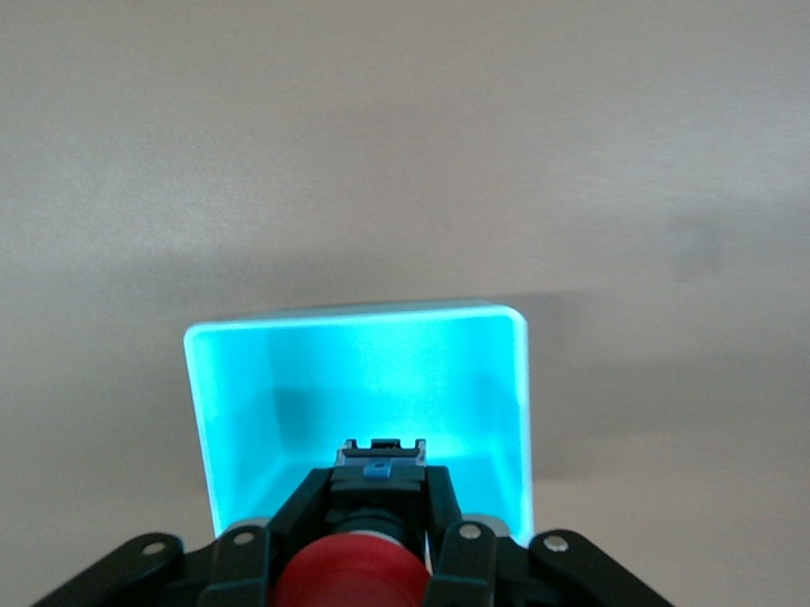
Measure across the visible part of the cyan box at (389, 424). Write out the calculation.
Physical size: about 14.6 cm
Edges: (199, 430), (528, 420)
Size in the image = sqrt((528 - 199)^2 + (430 - 420)^2) = 329 px
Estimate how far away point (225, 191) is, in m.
0.27
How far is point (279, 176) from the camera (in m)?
0.27
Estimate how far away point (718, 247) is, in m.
0.26
